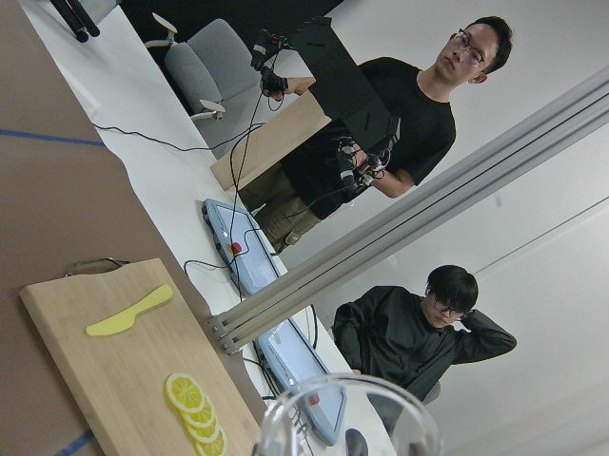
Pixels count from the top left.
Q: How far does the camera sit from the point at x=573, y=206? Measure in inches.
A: Approximately 91.1 in.
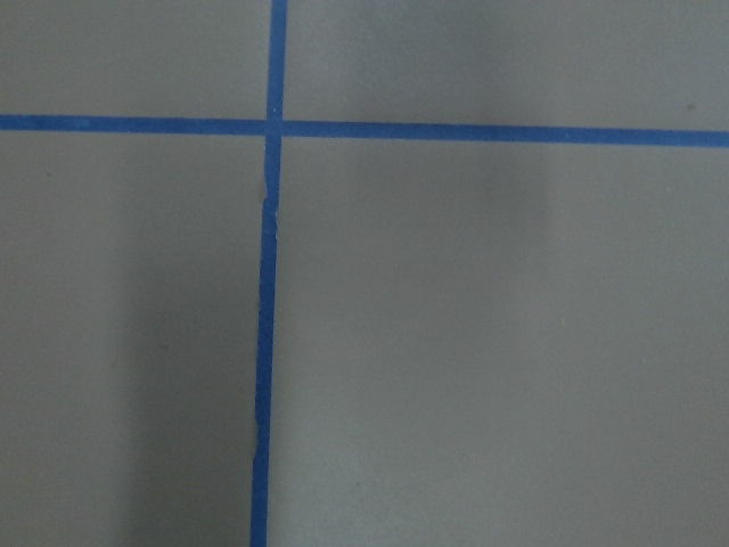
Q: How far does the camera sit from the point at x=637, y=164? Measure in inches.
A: Approximately 12.9 in.
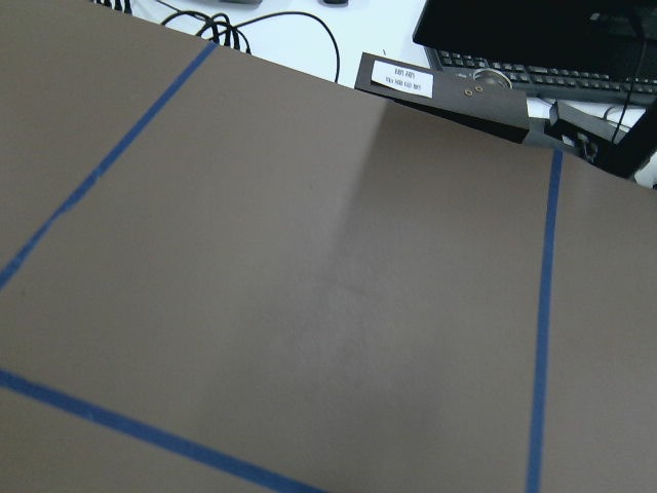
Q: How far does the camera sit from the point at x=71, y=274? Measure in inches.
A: Approximately 13.9 in.
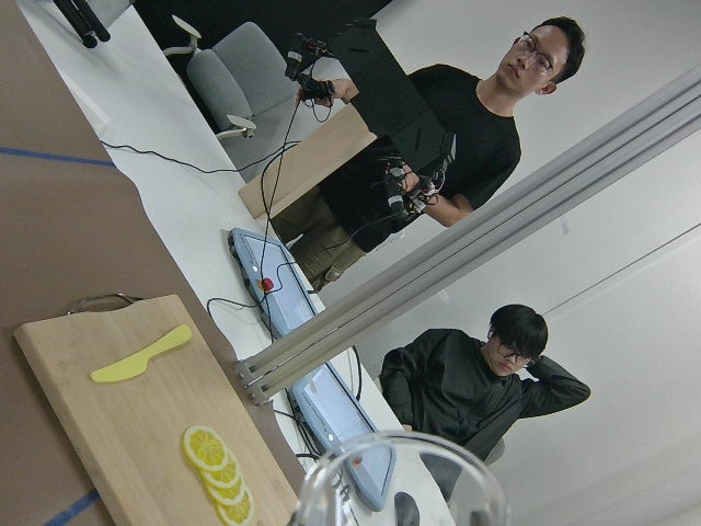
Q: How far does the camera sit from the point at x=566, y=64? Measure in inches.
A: Approximately 59.9 in.
